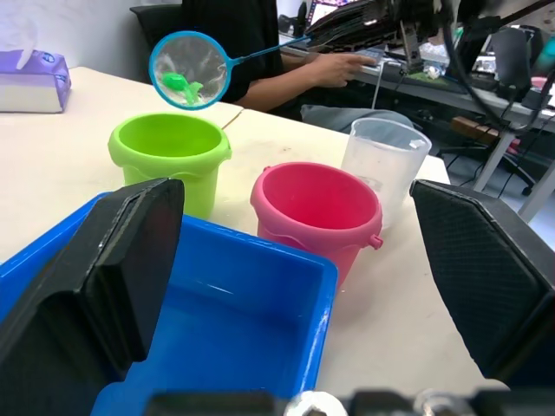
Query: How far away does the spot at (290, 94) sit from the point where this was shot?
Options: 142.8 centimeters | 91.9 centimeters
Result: 91.9 centimeters
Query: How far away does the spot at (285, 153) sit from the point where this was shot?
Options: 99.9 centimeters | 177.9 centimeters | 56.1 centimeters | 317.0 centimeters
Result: 56.1 centimeters
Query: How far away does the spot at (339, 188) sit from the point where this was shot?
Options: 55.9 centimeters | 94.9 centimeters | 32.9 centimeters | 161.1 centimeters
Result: 32.9 centimeters
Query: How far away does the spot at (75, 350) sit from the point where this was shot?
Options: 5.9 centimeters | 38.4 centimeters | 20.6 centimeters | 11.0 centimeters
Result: 5.9 centimeters
